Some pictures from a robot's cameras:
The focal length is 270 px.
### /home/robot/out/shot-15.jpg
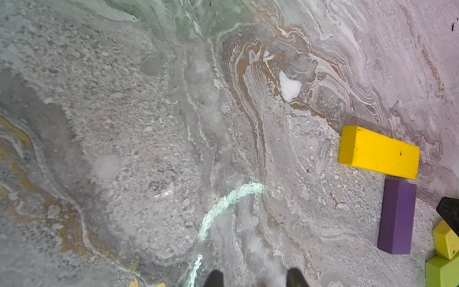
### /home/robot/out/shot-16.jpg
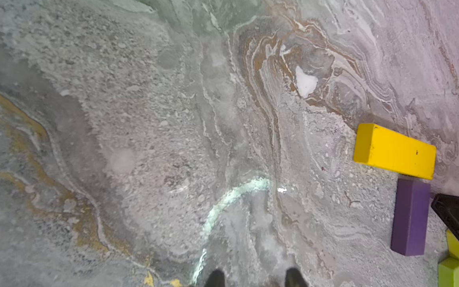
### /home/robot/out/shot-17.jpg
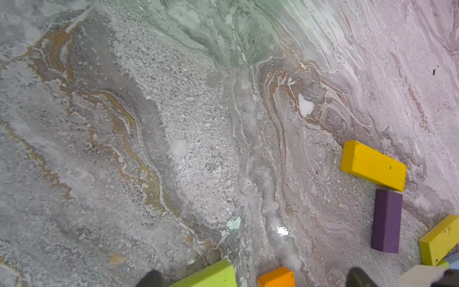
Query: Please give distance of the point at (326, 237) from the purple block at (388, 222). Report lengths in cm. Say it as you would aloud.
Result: eight centimetres
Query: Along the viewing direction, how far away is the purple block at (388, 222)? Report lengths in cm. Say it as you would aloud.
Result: twenty-seven centimetres
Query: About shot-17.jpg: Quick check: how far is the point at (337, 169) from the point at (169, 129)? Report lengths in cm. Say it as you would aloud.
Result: seventeen centimetres
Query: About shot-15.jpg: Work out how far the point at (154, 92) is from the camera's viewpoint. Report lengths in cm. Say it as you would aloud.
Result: fifteen centimetres
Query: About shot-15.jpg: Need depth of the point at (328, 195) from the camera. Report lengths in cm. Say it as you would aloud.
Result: twenty-one centimetres
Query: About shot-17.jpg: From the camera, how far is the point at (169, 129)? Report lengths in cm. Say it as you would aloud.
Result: nineteen centimetres
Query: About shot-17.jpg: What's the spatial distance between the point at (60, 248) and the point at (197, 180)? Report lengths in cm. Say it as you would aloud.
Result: nine centimetres
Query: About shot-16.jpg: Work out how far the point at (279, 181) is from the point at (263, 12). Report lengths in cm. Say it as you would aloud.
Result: ten centimetres
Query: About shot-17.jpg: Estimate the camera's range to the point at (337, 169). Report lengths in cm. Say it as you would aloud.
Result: twenty-six centimetres
